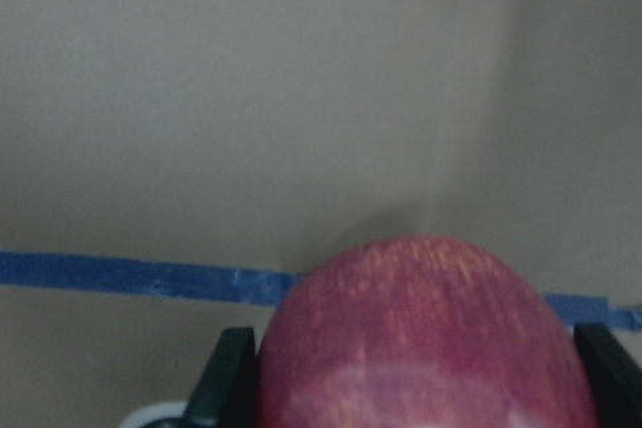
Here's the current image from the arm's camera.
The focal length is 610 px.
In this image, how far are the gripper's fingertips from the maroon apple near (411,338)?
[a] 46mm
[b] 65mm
[a] 46mm

